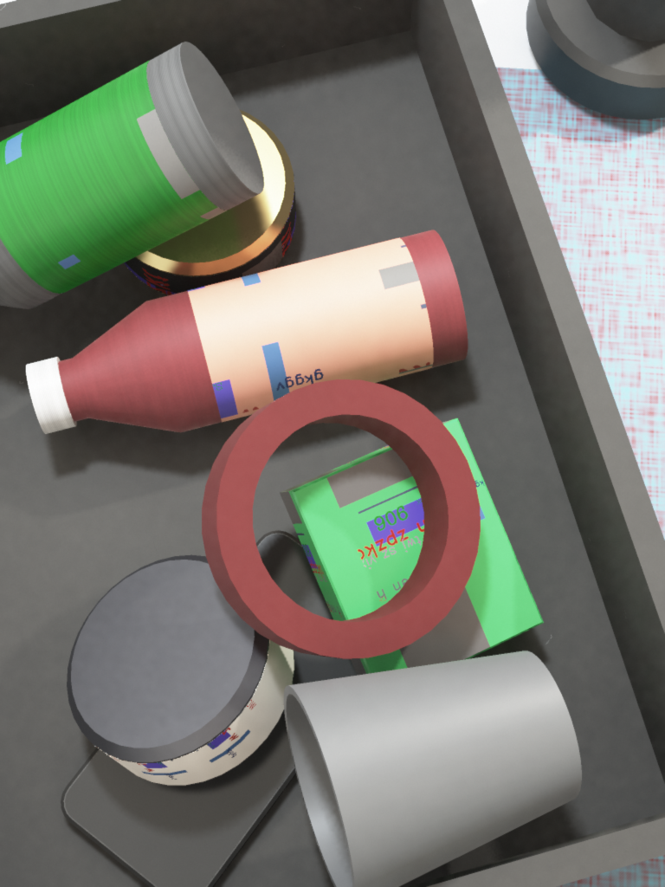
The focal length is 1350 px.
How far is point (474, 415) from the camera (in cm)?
59.3
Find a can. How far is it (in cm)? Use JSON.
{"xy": [175, 676], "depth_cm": 50.6}
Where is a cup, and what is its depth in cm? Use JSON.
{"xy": [428, 761], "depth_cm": 44.6}
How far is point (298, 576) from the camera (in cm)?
56.3
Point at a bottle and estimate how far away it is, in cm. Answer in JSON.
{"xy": [262, 339], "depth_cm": 54.4}
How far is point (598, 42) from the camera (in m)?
0.614
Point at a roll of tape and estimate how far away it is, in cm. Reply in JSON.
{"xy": [435, 486], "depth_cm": 51.4}
